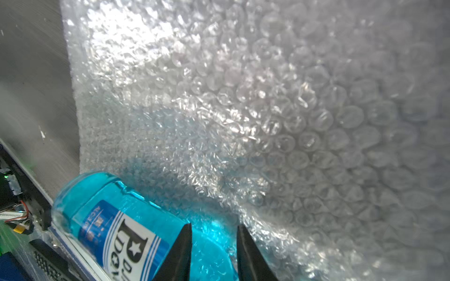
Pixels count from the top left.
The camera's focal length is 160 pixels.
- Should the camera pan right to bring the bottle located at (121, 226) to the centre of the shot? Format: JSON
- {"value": "no"}
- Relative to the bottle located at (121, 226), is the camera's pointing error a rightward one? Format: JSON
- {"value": "yes"}
